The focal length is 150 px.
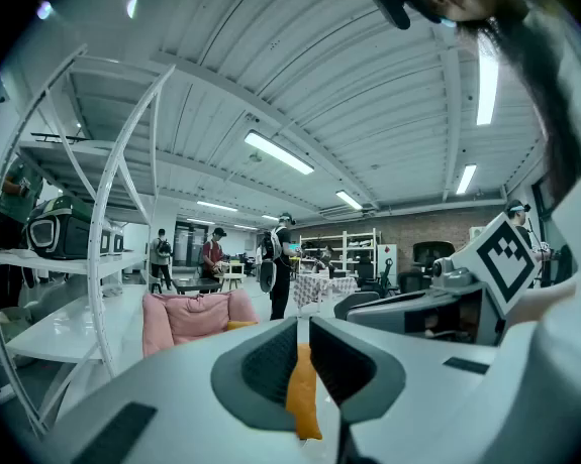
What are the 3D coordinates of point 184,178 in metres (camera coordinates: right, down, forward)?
(-2.713, -1.407, 3.415)

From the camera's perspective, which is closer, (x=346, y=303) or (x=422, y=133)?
(x=346, y=303)

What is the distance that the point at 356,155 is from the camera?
244.8cm

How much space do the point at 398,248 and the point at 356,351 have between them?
4977mm

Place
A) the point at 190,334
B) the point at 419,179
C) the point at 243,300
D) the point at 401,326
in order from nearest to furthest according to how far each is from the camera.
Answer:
the point at 401,326
the point at 190,334
the point at 243,300
the point at 419,179

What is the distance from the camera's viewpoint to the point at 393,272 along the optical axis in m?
3.47

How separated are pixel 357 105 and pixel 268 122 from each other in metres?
1.12

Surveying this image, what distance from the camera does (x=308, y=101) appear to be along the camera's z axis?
5.060ft

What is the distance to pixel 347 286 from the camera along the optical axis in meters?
2.17

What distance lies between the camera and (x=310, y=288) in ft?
7.66

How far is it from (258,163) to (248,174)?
1.663 feet

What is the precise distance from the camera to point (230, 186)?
3.94m

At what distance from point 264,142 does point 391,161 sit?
7.568ft

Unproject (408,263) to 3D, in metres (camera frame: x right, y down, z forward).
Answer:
(3.371, 0.875, 3.571)

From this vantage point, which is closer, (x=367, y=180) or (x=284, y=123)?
(x=284, y=123)

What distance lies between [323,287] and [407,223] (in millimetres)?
3638

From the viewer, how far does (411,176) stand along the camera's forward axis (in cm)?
267.8

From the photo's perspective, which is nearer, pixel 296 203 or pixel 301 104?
pixel 301 104

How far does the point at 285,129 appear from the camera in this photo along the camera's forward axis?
1.79 metres

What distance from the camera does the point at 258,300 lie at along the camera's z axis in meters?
3.51

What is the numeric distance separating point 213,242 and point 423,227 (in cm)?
533.1

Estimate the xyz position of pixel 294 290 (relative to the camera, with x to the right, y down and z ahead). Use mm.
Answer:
(66, 1043, 2603)

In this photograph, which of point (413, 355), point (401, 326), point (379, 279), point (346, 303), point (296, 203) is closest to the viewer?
point (413, 355)
